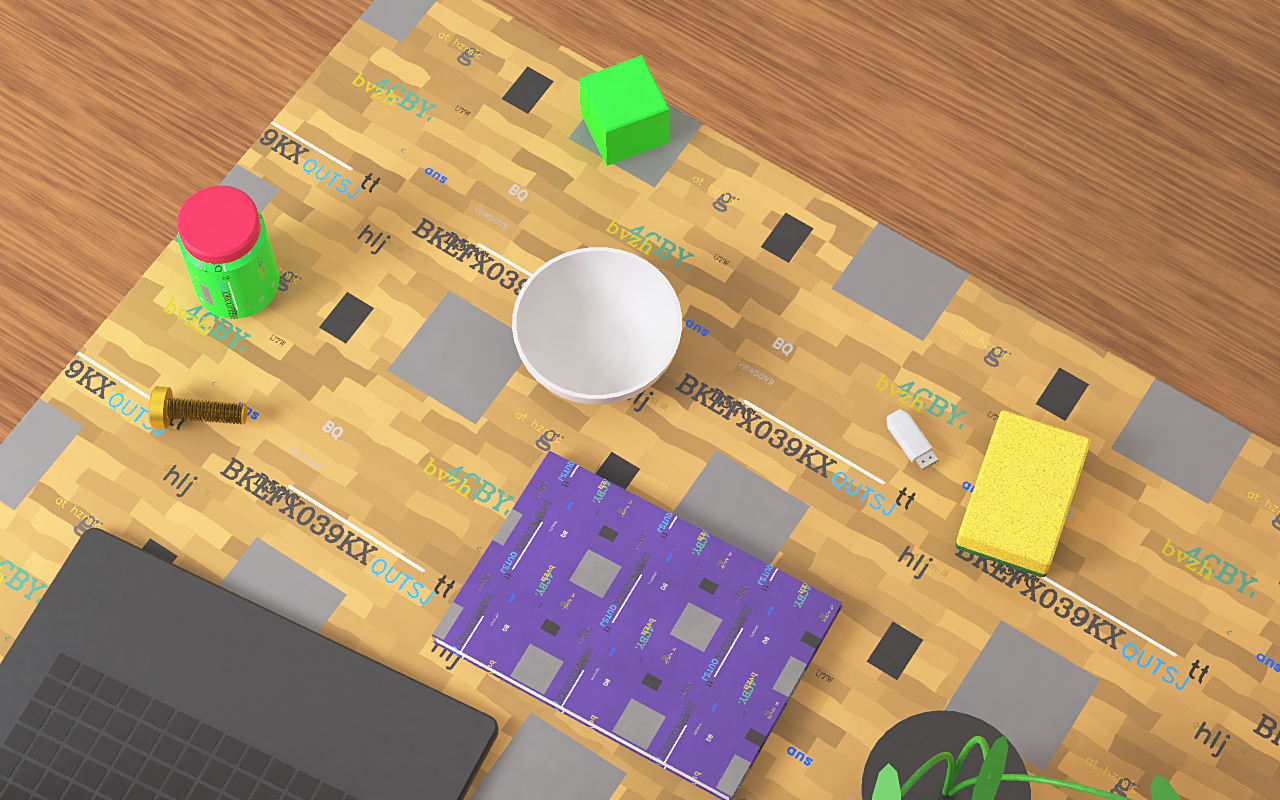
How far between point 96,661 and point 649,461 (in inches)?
16.28

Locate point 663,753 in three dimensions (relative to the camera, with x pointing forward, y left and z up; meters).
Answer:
(1.722, -0.016, -0.240)

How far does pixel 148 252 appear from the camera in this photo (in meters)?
2.821

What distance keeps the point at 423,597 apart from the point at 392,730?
0.103 m

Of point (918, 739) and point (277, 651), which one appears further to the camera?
point (277, 651)

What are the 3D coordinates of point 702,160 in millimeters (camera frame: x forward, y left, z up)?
(1937, -48, 183)

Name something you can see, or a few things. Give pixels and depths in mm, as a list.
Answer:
- book [638, 625]: 1761 mm
- bolt [191, 409]: 1827 mm

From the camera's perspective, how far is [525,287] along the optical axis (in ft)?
6.027

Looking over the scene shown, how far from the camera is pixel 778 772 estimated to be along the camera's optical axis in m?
1.731

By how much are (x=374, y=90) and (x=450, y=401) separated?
27.5 centimetres

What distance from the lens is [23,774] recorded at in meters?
1.719

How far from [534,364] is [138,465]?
0.295 metres

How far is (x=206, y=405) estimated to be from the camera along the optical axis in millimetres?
1827

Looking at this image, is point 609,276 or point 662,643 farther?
point 609,276

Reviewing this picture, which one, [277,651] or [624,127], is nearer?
[277,651]

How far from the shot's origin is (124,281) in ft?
9.204

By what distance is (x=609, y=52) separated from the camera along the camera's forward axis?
2930mm

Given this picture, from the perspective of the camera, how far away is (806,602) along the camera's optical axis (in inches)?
69.60
